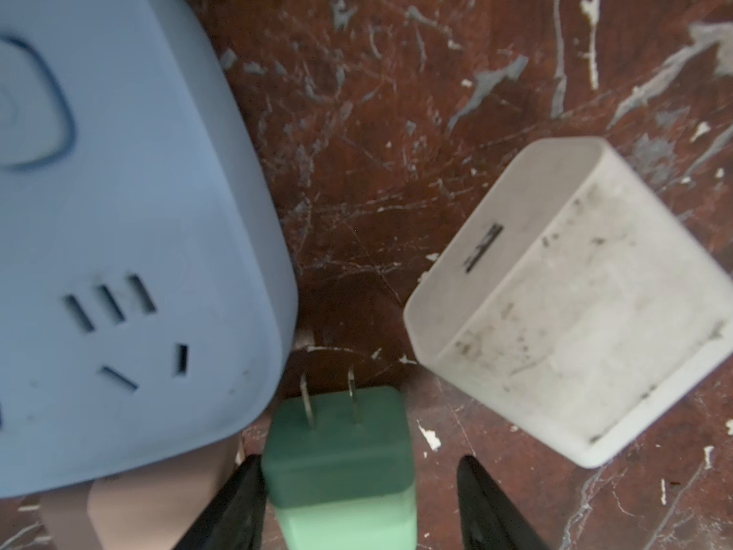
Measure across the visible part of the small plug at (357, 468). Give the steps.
Physical span ≈ 4.0 cm
Endpoints: (264, 481), (413, 461)
Span in pixels = √((413 − 264)² + (481 − 461)²) = 150 px
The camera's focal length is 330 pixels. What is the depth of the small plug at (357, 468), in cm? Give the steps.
Distance from the camera = focal length × physical span / span in pixels = 330 × 4.0 / 150 = 8.8 cm
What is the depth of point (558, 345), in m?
0.069
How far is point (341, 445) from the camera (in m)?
0.087
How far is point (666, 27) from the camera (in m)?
0.077
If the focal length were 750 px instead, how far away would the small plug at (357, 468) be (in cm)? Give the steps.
Distance from the camera = focal length × physical span / span in pixels = 750 × 4.0 / 150 = 20.0 cm
